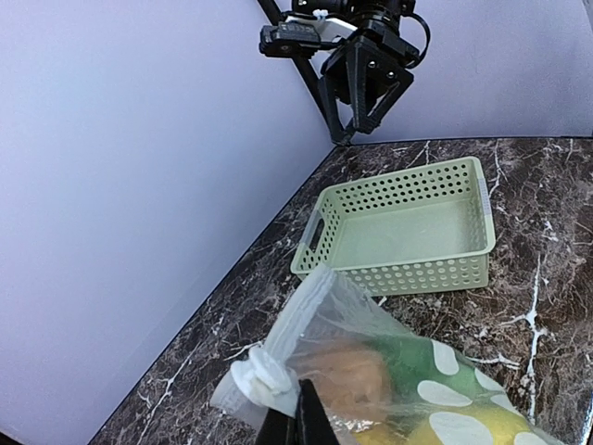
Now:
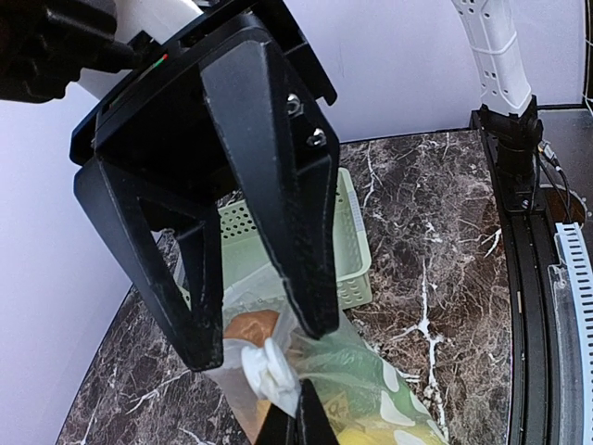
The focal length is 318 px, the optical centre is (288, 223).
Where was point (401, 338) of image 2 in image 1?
[509, 325]
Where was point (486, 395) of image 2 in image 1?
[577, 395]
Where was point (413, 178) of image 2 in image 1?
[536, 178]
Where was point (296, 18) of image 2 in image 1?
[433, 10]
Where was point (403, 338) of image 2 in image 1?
[510, 325]
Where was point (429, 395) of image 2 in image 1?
[525, 384]
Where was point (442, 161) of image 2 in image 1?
[564, 166]
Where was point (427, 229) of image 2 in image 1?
[545, 227]
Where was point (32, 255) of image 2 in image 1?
[161, 200]
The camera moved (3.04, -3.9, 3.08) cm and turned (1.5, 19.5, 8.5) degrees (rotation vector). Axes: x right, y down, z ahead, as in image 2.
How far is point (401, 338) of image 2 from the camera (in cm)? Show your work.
Match in image 1: (509, 325)
Lens distortion: too large to triangulate
Estimated depth ≈ 35.3 cm
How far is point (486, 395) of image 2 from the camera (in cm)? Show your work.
Match in image 1: (577, 395)
Lens distortion: too large to triangulate
Estimated depth ≈ 26.2 cm
